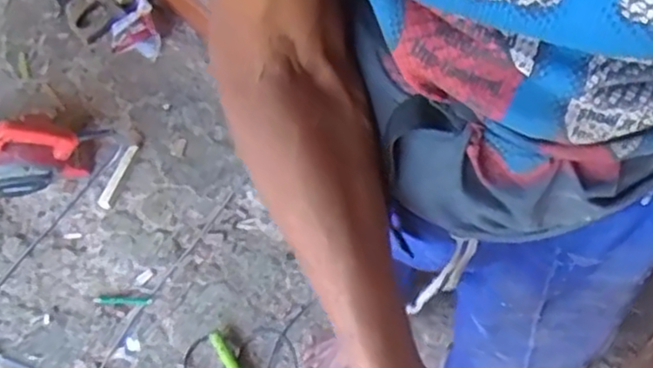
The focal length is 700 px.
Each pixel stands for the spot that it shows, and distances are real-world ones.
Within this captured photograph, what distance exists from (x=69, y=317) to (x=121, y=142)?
1.246 ft

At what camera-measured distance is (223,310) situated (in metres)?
1.296

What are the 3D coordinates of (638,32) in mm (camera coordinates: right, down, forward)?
(125, -60, 293)

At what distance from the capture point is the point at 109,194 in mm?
1414

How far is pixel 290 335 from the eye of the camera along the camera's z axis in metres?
1.285

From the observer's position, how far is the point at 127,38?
1555 millimetres

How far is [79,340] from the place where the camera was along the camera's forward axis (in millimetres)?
1297

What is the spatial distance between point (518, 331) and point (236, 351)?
0.743 meters

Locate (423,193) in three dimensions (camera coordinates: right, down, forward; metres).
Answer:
(0.059, 0.008, 0.436)

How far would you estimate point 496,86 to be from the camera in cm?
35.4

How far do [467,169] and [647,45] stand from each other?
5.30 inches

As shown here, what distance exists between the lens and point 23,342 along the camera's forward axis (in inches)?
50.95

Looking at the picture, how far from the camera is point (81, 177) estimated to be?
1.432 metres

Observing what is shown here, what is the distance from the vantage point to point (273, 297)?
1318 mm

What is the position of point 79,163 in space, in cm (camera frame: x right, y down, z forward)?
(-51.1, -3.8, 142.7)

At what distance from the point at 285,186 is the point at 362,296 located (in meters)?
0.084

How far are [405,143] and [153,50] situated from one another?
1.257 m
